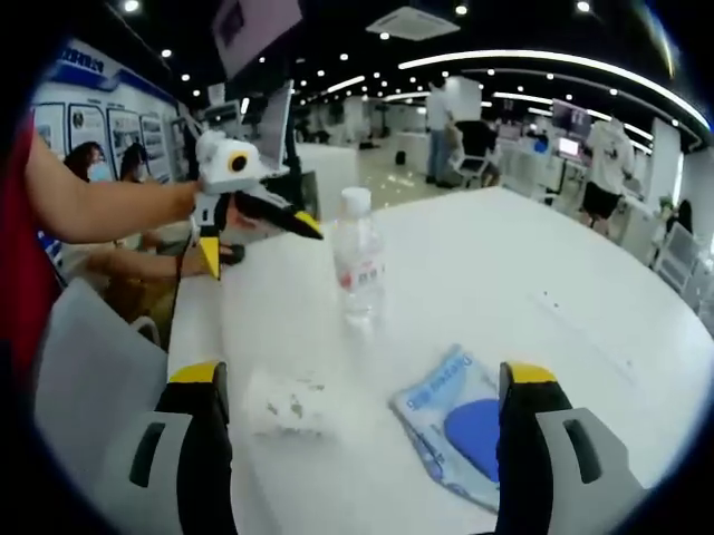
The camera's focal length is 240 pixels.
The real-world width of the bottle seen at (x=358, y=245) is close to 54 millimeters.
